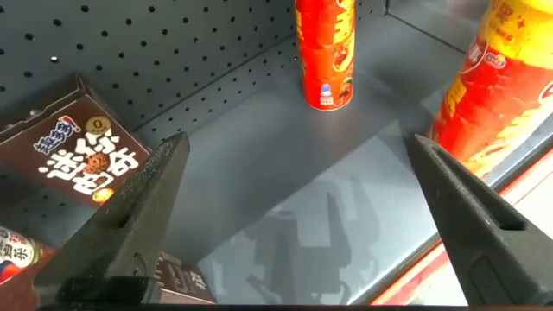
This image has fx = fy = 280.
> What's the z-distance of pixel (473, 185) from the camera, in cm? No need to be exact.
Approx. 9 cm.
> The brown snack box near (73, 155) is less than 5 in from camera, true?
No.
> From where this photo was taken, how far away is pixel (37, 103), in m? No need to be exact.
Approx. 0.26 m.
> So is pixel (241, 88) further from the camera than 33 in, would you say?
No.
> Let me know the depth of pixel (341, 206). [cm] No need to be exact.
Approx. 31 cm.
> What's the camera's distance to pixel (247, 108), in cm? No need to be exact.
Approx. 40 cm.
